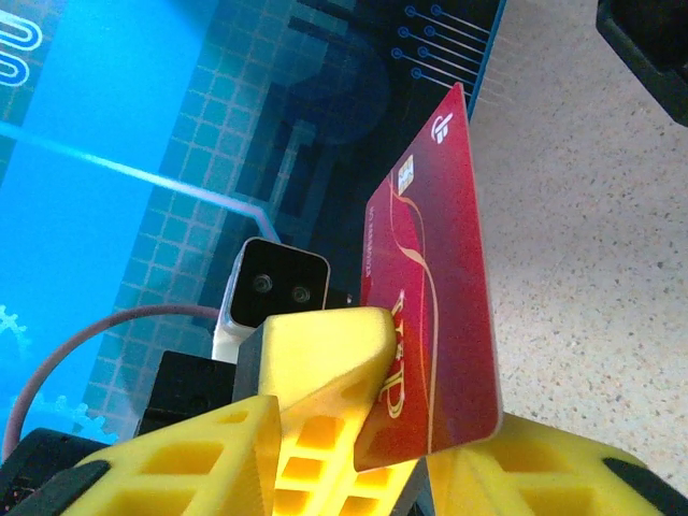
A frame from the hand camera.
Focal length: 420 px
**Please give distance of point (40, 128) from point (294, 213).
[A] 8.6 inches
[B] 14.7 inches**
B

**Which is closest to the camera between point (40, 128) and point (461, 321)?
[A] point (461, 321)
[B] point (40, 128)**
A

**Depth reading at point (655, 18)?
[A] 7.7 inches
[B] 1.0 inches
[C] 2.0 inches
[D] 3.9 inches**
A

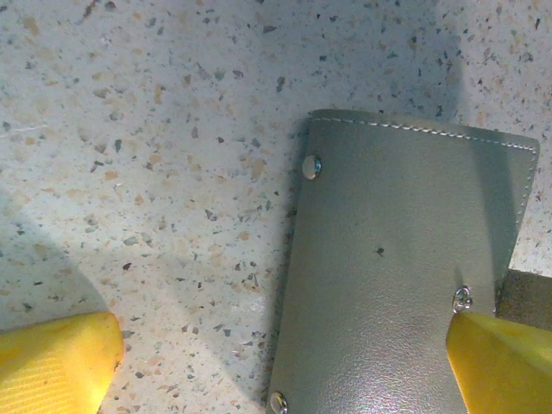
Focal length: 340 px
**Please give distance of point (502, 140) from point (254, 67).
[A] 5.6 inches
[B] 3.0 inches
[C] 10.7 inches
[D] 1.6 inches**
B

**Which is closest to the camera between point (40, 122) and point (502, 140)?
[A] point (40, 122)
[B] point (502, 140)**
A

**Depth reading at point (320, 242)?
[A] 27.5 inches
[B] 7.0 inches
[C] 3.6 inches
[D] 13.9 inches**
C

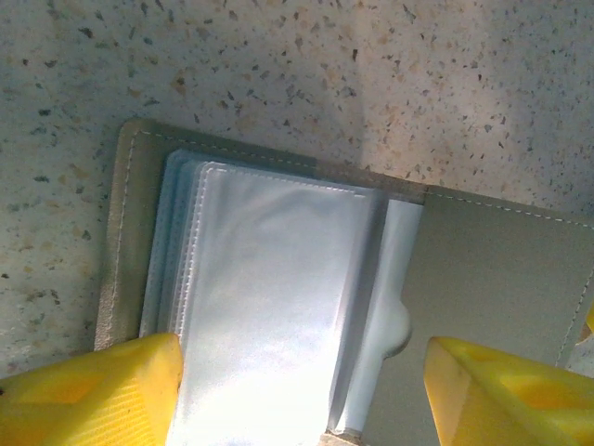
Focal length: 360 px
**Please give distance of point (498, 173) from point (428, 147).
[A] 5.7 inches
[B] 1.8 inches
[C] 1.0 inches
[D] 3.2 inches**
B

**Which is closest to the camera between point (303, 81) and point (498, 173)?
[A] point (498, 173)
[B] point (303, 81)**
B

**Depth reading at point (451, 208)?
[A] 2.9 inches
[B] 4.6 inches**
B

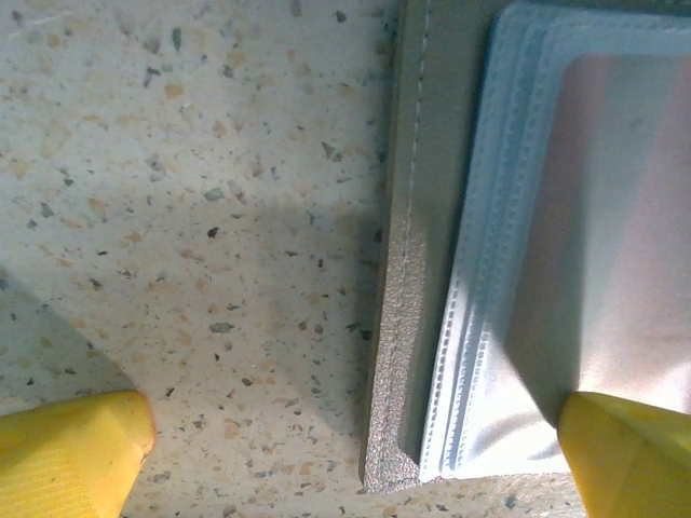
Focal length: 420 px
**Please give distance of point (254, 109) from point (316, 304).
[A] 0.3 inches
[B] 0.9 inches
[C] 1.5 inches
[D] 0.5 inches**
C

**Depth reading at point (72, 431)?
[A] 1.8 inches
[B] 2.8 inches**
B

